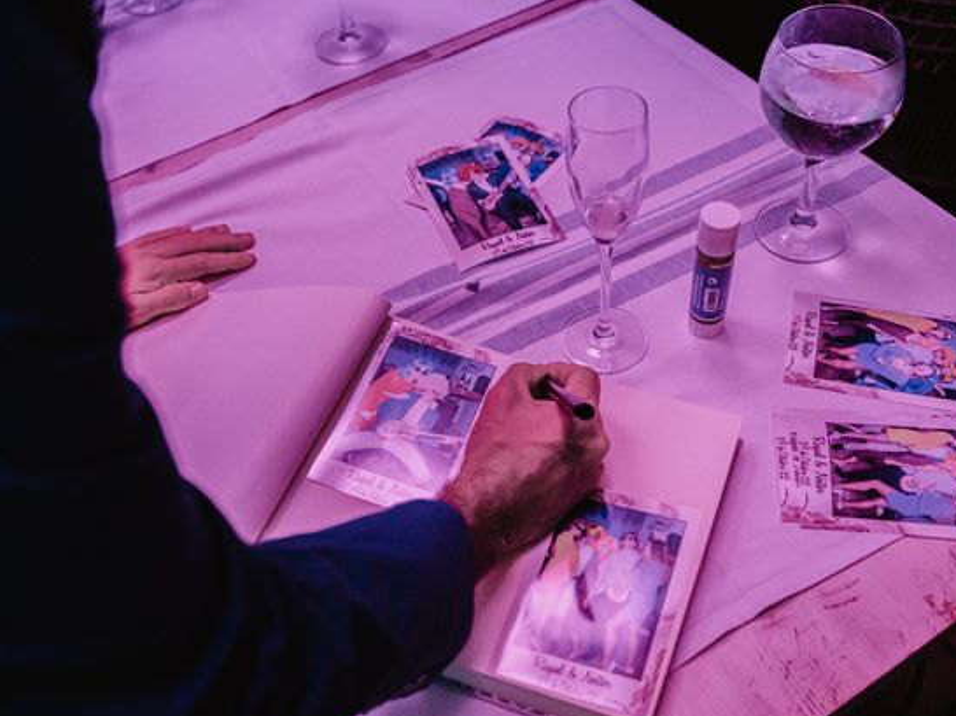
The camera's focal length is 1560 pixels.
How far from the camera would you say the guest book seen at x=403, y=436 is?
The camera sees the guest book seen at x=403, y=436 at a depth of 98.9 cm.
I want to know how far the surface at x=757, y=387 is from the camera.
The surface at x=757, y=387 has a depth from the camera of 100.9 cm.
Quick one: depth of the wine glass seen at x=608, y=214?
In this image, the depth of the wine glass seen at x=608, y=214 is roughly 100.0 cm.
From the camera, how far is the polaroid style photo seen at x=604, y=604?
The camera is separated from the polaroid style photo seen at x=604, y=604 by 90.2 cm.
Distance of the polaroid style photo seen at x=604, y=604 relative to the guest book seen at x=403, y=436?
Taking depth into account, the guest book seen at x=403, y=436 and the polaroid style photo seen at x=604, y=604 are 17.4 cm apart.
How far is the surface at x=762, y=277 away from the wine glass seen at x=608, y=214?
The distance of the surface at x=762, y=277 from the wine glass seen at x=608, y=214 is about 14.4 cm.
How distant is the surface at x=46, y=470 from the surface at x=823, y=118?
The distance separating the surface at x=823, y=118 and the surface at x=46, y=470 is roughly 59.2 cm.
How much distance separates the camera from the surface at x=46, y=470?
The surface at x=46, y=470 sits 68.3 cm from the camera.
